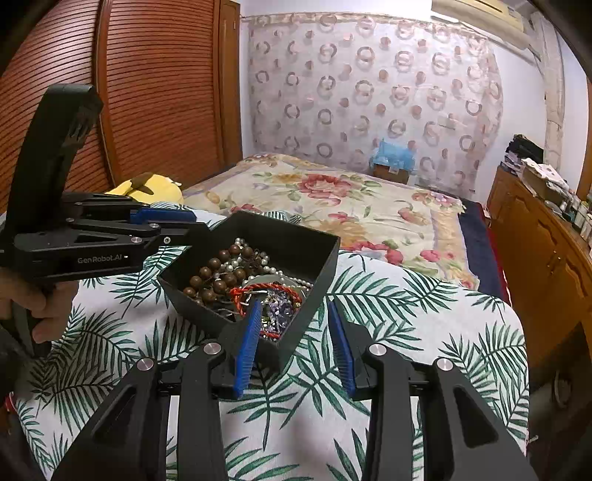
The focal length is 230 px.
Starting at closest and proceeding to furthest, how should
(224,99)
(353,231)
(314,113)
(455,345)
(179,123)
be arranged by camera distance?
(455,345) → (353,231) → (179,123) → (224,99) → (314,113)

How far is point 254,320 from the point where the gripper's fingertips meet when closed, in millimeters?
34

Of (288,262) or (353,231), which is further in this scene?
(353,231)

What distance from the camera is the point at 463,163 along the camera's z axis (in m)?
1.428

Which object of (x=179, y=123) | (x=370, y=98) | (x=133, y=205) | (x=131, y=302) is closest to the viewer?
(x=133, y=205)

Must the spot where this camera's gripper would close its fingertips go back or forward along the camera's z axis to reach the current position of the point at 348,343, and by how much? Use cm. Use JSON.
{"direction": "back", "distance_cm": 4.5}

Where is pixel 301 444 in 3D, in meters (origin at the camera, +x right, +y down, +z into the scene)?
(0.004, 0.143, 0.122)

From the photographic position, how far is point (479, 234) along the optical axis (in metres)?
0.815

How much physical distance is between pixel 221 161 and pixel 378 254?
1.089 m

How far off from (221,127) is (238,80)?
1037mm

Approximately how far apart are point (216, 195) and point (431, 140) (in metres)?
1.707

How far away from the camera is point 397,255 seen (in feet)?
2.292

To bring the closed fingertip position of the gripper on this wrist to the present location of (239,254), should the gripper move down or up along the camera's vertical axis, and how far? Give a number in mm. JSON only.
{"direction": "up", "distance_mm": 31}

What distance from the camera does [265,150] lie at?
84.93 inches

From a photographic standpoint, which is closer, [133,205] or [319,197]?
[133,205]

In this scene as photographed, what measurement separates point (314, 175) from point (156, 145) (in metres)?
0.851

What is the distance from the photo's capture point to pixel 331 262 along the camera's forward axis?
20.7cm

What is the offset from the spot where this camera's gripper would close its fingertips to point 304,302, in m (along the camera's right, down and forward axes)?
(0.005, 0.002, 0.032)

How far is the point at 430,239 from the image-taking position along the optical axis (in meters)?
0.789

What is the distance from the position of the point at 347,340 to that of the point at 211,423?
2.36 inches

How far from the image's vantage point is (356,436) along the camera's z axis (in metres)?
0.125

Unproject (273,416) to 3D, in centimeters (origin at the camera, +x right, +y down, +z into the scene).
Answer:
(-1.7, 12.8, 14.1)

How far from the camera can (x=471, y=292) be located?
0.724ft

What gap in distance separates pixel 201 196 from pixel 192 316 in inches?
32.37

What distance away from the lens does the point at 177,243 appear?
0.482 ft

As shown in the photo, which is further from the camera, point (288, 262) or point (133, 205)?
point (288, 262)

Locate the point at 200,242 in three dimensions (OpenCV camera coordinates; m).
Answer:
(-0.075, -0.006, 0.171)
